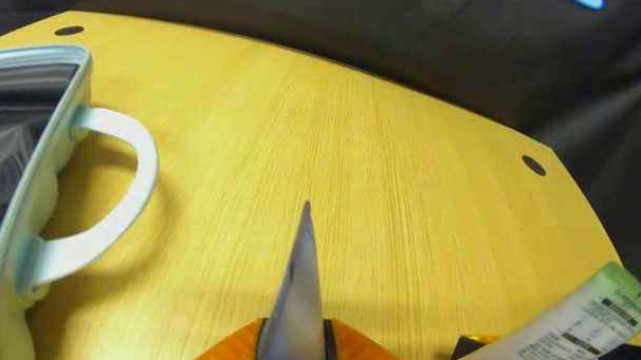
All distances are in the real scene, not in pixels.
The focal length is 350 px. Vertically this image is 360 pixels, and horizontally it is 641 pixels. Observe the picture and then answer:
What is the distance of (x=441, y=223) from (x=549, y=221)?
0.715 feet

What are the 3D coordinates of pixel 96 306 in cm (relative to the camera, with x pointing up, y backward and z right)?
(-8.4, -15.3, -13.0)

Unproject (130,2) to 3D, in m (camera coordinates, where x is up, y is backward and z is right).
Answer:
(0.385, -0.480, -0.350)

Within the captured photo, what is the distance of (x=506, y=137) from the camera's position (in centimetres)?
56.6

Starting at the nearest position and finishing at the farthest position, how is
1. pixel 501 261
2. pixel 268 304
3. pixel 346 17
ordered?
pixel 268 304 < pixel 501 261 < pixel 346 17

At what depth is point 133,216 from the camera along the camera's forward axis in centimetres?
15.9

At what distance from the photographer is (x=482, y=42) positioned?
0.482 meters

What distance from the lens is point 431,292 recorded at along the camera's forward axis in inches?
9.61

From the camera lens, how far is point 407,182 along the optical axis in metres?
0.353

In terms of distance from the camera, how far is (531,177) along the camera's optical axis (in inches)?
18.73

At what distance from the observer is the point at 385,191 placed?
0.327 meters

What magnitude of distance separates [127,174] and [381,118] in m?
0.328

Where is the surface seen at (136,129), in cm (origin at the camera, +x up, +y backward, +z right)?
(3.9, -19.9, -12.1)

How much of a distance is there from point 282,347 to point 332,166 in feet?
0.823

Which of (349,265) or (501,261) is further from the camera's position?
(501,261)

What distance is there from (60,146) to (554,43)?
70.8cm

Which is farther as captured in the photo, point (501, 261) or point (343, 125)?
point (343, 125)

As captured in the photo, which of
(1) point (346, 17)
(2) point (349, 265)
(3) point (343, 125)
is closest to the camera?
(2) point (349, 265)

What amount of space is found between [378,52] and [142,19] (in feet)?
1.457

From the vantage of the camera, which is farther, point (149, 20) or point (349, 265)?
point (149, 20)

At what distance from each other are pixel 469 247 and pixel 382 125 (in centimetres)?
21.4

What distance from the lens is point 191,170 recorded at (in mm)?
268

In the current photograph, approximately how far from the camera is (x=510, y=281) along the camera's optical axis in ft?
0.922
